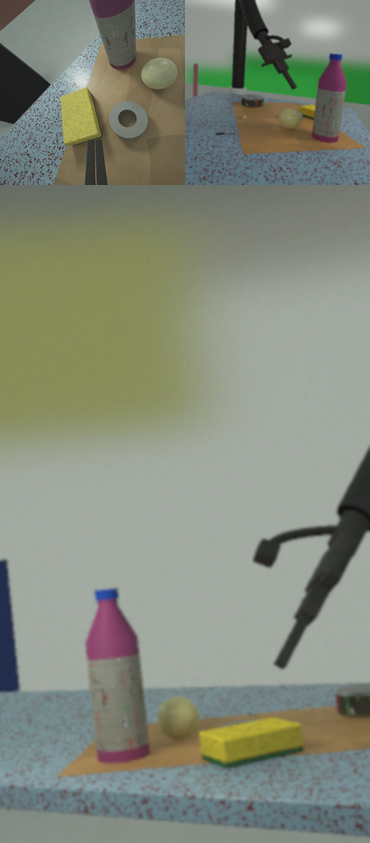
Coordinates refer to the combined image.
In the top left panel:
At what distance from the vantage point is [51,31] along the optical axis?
2.193 metres

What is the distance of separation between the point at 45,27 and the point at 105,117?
9.043ft

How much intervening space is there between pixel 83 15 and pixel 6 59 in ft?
5.292

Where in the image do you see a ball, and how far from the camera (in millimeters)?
(159, 73), 183 millimeters

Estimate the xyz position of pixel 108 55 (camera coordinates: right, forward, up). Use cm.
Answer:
(3.6, 25.5, 8.3)

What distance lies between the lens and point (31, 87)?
132.6 centimetres

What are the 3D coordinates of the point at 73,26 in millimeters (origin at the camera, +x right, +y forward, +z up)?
(-331, 1996, 1180)

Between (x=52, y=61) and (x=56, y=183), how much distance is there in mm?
1737

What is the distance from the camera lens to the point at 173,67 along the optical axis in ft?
0.594

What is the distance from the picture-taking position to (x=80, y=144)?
0.226 meters

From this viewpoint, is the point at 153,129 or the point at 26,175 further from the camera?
the point at 26,175

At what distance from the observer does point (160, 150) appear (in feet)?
0.586

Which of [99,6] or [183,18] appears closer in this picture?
[99,6]

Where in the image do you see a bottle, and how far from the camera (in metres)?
(117, 30), 0.187 metres

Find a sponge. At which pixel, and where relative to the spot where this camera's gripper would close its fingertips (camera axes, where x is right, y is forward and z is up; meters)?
(79, 118), offset (-0.027, 0.089, 0.010)

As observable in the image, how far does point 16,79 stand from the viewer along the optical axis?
3.849 feet

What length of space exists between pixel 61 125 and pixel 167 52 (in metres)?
0.292

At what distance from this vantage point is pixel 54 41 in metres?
1.975

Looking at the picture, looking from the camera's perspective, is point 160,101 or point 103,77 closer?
point 160,101

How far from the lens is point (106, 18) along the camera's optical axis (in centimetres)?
17.1
